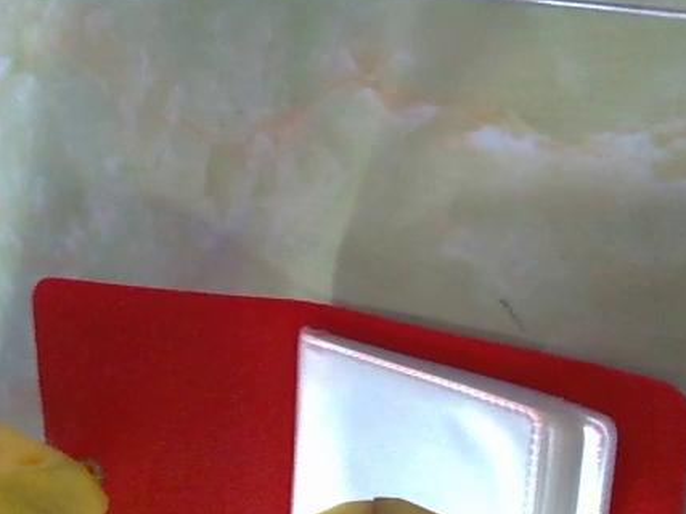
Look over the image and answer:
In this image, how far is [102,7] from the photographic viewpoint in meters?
0.210

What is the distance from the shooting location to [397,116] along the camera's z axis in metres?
0.134

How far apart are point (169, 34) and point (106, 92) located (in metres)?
0.038

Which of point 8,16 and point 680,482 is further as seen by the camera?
point 8,16

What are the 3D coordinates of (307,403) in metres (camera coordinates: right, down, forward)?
(-0.009, 0.036, 0.151)

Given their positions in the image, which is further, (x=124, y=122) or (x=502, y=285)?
(x=124, y=122)

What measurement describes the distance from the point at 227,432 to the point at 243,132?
81 millimetres

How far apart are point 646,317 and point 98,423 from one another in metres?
0.161

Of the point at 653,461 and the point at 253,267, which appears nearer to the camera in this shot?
the point at 653,461

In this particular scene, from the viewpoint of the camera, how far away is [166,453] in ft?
0.597

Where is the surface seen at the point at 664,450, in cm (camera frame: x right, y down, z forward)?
(5.3, 3.2, 10.0)

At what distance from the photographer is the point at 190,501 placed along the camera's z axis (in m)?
0.175

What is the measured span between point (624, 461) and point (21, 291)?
9.55 inches

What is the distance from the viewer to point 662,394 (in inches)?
3.93

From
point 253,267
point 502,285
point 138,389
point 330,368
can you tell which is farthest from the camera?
point 138,389

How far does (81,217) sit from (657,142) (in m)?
0.191

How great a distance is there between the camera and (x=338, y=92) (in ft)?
0.475

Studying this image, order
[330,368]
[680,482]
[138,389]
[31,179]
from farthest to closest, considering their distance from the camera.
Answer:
[31,179] → [138,389] → [330,368] → [680,482]

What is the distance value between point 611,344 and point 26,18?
0.243 m

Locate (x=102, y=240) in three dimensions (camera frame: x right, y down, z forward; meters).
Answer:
(-0.082, -0.006, 0.217)

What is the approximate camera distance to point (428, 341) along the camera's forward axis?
5.07 inches

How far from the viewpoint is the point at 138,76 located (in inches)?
7.78

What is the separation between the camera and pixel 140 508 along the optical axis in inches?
7.12
